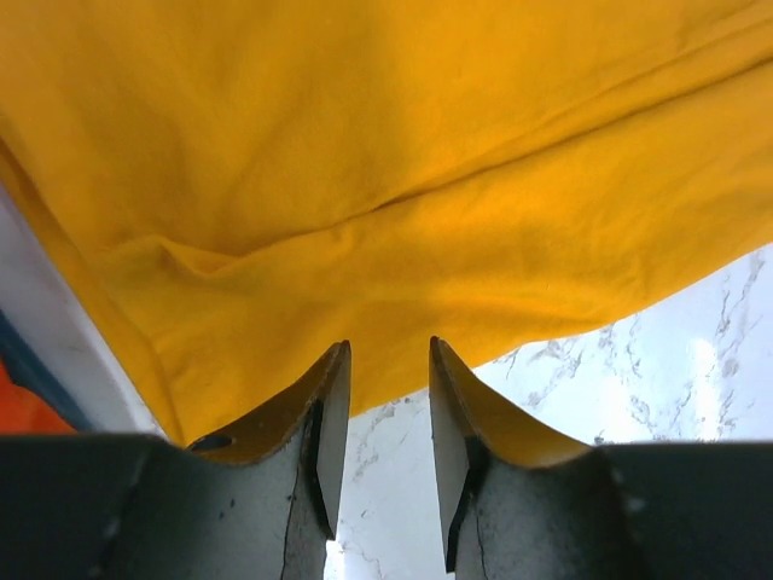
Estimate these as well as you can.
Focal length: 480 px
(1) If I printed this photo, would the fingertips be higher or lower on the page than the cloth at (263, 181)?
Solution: lower
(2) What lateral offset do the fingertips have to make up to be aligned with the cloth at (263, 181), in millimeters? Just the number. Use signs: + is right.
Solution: -45
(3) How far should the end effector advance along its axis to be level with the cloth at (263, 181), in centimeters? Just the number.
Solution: 6.0
